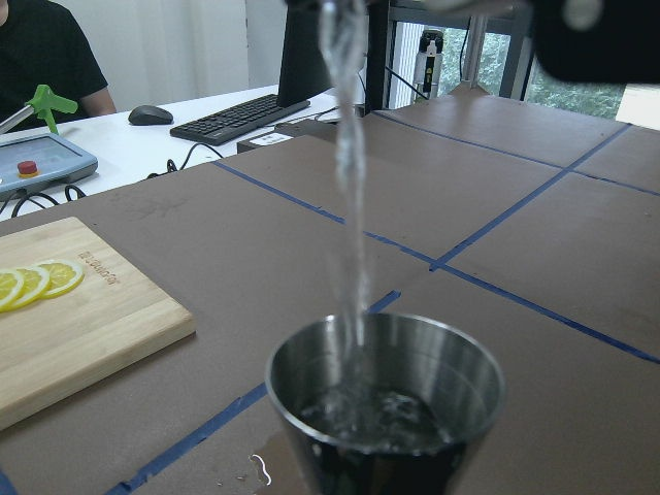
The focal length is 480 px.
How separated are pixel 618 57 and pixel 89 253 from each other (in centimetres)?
46.9

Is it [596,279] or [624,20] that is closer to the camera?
[624,20]

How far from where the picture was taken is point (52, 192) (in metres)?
0.84

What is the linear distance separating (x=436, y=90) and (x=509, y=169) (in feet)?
1.87

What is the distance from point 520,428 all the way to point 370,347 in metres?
0.23

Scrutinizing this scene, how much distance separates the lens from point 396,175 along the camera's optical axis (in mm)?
711

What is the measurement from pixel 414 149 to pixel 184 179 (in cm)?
38.7

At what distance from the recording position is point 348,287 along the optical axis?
45.8 cm

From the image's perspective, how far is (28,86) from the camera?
4.099 ft

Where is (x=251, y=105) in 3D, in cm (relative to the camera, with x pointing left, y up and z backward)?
(22.2, 40.4, -134.0)

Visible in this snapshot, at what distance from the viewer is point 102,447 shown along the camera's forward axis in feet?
0.98

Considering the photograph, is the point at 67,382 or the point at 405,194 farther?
the point at 405,194

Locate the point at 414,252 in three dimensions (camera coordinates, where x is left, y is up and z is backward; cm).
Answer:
(-9.1, -0.2, -52.4)

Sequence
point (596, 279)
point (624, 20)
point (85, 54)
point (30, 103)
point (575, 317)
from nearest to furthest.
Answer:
point (624, 20) → point (575, 317) → point (596, 279) → point (30, 103) → point (85, 54)

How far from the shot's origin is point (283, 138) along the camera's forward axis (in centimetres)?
95.1

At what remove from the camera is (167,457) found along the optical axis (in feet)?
0.97

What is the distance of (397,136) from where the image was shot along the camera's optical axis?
0.88 meters

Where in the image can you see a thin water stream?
[352, 187]
